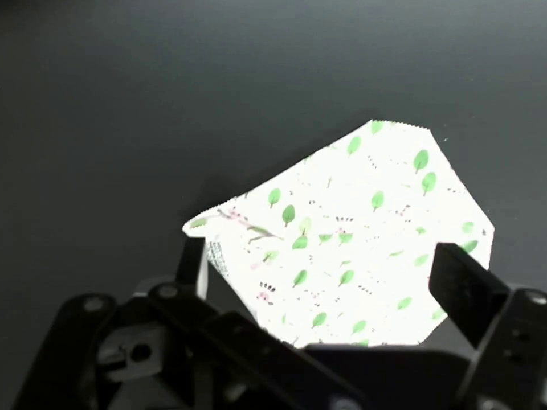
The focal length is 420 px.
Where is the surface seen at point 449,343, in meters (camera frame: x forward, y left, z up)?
(0.464, -0.188, -0.149)

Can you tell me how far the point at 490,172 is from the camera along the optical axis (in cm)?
39.6

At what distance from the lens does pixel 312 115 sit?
1.188 feet

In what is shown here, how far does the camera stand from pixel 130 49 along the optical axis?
330 millimetres

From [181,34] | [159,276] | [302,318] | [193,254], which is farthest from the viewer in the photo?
[302,318]

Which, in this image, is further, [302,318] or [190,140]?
[302,318]

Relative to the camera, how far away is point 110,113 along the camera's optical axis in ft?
1.130

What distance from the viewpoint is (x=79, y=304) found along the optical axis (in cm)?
10.2

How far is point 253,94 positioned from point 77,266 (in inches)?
9.17

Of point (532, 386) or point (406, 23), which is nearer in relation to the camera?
point (532, 386)

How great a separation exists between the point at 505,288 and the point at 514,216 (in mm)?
322

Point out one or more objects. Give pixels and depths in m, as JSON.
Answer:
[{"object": "towel", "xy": [348, 245], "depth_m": 0.409}]

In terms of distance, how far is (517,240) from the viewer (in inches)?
16.69

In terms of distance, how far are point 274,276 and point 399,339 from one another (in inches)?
6.20

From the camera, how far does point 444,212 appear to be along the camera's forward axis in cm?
39.7

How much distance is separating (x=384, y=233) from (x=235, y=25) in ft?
0.756

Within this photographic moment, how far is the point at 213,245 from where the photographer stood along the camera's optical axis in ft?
1.286

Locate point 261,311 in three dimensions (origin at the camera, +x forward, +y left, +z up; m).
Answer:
(0.421, 0.012, -0.107)
